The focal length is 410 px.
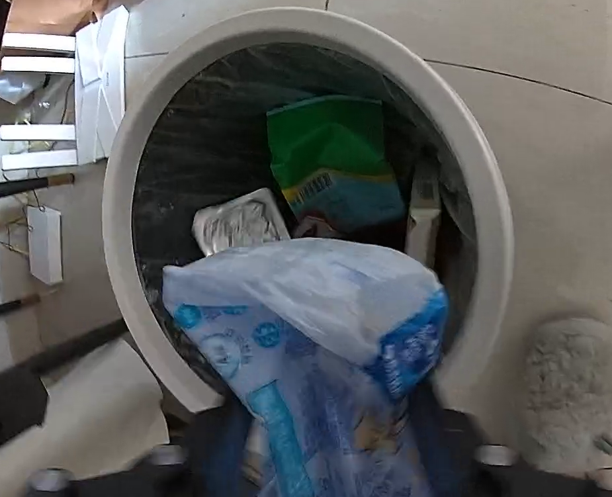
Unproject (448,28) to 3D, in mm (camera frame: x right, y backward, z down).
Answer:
(134, -339, -217)

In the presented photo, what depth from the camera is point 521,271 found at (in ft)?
1.19

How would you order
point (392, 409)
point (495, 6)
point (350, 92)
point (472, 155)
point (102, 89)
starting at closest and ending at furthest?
point (392, 409), point (472, 155), point (350, 92), point (495, 6), point (102, 89)

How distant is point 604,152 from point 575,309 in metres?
0.16

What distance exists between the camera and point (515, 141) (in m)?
0.34

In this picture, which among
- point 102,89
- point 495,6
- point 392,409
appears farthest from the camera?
point 102,89

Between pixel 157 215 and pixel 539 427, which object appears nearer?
pixel 157 215

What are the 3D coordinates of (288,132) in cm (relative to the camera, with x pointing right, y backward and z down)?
(-1.2, -25.8, -7.5)

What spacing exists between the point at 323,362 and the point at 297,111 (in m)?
0.19

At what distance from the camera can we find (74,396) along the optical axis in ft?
1.34

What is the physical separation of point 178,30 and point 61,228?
1.694ft

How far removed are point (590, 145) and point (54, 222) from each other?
926 mm

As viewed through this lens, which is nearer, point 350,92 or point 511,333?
point 350,92

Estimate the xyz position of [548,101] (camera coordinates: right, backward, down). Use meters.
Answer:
(0.224, -0.318, -0.143)

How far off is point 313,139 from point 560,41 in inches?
10.73

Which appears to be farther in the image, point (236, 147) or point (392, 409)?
point (236, 147)

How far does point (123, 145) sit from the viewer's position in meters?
0.21

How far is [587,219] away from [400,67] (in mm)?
303

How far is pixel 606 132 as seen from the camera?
299 mm

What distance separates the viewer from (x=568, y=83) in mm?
305

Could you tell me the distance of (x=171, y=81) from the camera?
20.1 cm

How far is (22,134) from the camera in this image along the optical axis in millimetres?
614

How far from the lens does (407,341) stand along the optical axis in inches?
3.86
